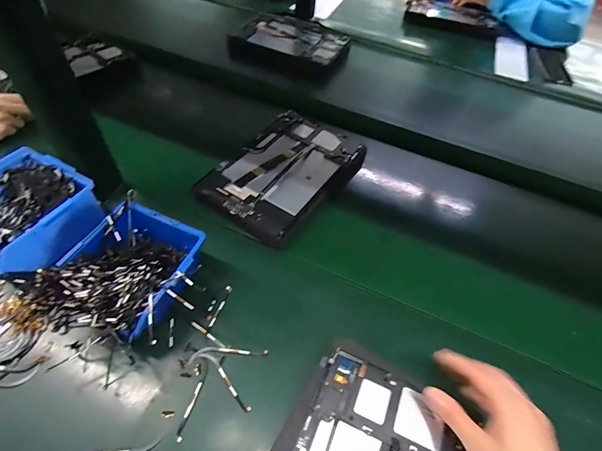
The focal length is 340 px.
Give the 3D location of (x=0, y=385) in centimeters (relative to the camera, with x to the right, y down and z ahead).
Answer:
(-28.6, 15.2, 32.2)

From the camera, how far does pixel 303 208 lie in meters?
0.461

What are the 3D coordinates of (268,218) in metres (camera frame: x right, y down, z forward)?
(-0.043, -0.009, 0.445)

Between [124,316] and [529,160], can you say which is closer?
[124,316]

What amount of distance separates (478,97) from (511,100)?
9.4cm

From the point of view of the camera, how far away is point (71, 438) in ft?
1.005

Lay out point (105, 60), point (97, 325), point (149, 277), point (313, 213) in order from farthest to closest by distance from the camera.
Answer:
point (105, 60) > point (313, 213) > point (149, 277) > point (97, 325)

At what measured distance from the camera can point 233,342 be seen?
36.3cm

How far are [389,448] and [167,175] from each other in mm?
467

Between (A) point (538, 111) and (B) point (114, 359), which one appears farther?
(A) point (538, 111)

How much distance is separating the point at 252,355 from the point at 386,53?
0.779 meters

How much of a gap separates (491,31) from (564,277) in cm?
75.1

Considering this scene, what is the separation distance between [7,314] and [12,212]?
0.114 metres

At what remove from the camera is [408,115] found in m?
0.971

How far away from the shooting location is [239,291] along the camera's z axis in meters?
0.403

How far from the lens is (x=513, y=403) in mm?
273

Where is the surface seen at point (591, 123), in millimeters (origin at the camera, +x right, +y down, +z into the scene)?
(812, -286, 949)

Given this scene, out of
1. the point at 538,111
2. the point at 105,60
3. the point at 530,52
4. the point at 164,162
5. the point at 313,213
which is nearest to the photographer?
the point at 313,213

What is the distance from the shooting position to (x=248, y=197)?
1.521 feet

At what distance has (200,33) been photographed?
1.294 metres

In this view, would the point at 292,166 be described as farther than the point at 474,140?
No

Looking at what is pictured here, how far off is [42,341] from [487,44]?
1111mm

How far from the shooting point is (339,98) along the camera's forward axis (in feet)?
2.794
